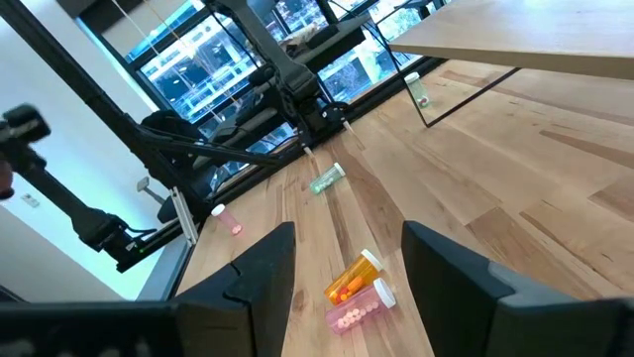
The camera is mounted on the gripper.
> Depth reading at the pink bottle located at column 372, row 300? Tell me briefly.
303 millimeters or so.
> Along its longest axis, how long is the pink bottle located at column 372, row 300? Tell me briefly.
About 68 millimeters.
